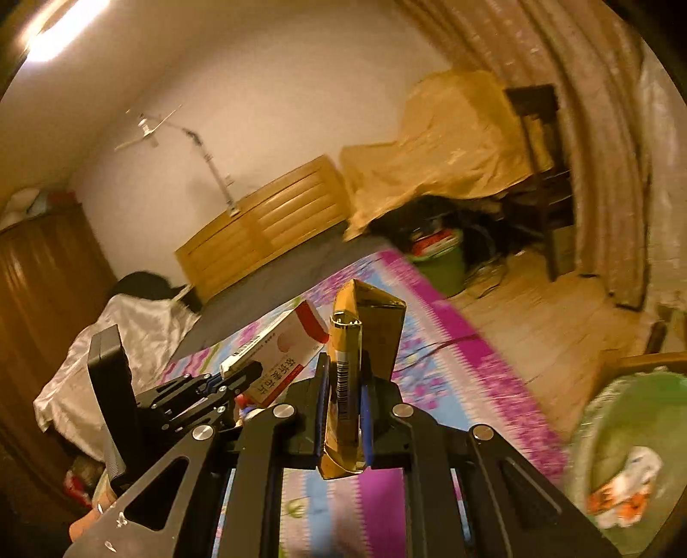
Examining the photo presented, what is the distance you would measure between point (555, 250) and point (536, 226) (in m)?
0.164

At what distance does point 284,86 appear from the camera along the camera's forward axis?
156.0cm

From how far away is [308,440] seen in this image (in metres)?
0.070

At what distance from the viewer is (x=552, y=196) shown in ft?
3.037

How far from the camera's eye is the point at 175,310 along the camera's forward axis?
166.4cm

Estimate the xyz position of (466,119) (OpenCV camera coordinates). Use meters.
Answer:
(0.691, -0.964, 1.122)

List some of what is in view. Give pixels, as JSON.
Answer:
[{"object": "crushed gold-brown carton", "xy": [369, 326]}, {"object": "green bin", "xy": [635, 412]}]

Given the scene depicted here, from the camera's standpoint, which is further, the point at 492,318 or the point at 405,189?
the point at 405,189

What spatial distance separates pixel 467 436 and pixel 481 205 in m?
1.525

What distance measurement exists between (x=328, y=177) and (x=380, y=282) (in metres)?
1.272

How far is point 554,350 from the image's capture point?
79.0cm

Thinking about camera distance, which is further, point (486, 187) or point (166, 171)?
point (166, 171)

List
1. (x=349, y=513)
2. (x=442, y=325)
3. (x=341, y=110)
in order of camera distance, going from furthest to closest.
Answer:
(x=341, y=110)
(x=442, y=325)
(x=349, y=513)

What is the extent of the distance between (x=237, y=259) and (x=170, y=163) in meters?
1.070

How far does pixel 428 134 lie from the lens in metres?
1.362

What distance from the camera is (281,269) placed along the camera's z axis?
167.4 cm

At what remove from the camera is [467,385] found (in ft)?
1.237

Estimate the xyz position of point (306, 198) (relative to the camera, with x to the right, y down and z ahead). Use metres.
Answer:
(-0.266, -0.697, 1.866)
